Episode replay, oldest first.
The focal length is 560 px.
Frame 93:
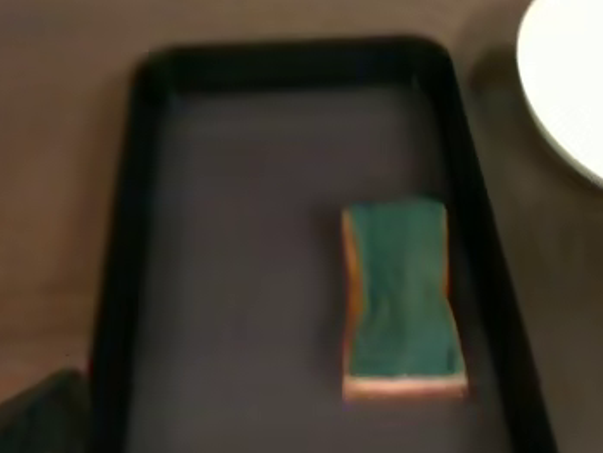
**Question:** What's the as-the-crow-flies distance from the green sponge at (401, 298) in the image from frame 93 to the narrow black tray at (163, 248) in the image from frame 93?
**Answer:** 132 millimeters.

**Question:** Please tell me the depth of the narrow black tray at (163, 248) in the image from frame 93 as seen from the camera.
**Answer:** 312 millimeters.

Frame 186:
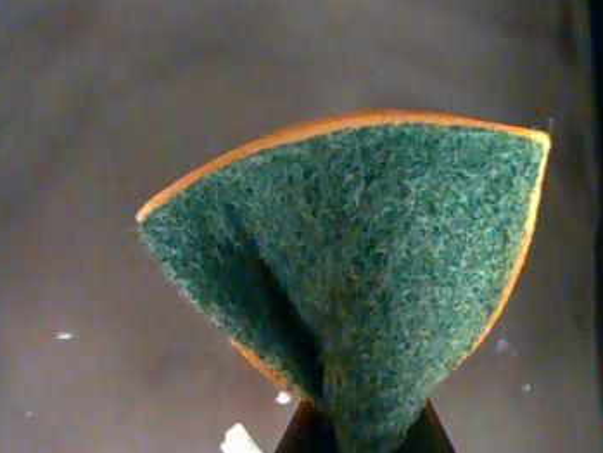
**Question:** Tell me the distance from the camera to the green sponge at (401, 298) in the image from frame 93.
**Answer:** 262 millimeters.

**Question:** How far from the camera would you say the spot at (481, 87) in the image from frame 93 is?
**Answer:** 365 millimeters.

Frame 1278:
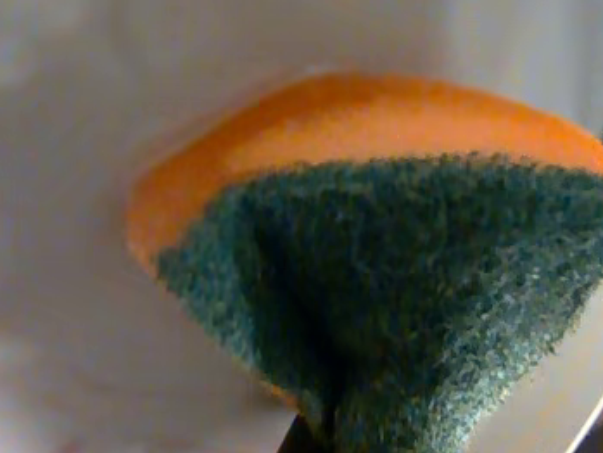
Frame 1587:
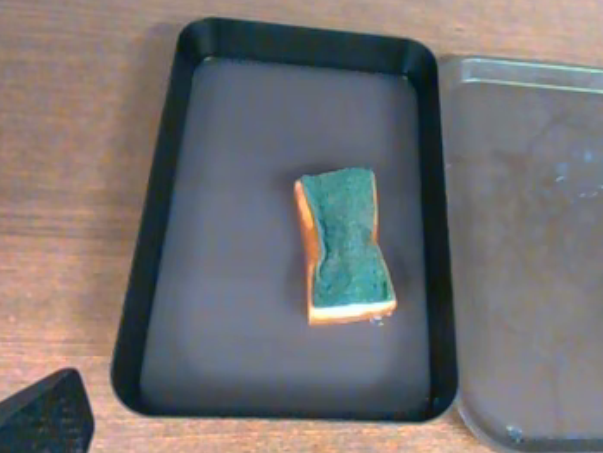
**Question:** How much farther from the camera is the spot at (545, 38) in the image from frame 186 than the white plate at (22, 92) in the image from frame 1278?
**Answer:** 61 millimeters.

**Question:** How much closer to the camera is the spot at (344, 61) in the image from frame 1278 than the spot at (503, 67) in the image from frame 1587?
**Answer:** 361 millimeters.

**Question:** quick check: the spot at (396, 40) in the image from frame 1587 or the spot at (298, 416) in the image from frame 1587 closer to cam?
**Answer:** The spot at (298, 416) in the image from frame 1587.

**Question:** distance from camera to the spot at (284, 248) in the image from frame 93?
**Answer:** 308 millimeters.

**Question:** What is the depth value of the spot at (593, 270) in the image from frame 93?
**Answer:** 291 millimeters.

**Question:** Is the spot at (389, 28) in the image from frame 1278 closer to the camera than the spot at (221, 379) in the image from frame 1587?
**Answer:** Yes.

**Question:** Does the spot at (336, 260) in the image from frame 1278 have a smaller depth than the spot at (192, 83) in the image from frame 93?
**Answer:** Yes.

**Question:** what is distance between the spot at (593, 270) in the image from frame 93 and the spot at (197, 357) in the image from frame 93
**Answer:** 212 millimeters.

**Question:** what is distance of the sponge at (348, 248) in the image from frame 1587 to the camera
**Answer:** 349 millimeters.

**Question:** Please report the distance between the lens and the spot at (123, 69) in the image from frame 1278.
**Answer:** 66 millimeters.

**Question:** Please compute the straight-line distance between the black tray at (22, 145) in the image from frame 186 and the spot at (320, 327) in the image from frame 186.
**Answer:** 99 millimeters.

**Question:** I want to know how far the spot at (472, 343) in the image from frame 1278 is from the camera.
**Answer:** 68 millimeters.

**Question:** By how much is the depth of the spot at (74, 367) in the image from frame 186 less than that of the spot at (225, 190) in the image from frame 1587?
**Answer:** 242 millimeters.

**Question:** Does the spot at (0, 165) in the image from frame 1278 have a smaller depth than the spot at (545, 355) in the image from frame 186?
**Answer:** Yes.

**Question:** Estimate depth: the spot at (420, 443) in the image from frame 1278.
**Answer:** 67 millimeters.

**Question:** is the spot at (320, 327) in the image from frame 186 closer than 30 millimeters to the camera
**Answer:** No.

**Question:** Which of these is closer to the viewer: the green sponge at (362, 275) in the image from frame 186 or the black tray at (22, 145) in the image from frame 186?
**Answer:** The green sponge.

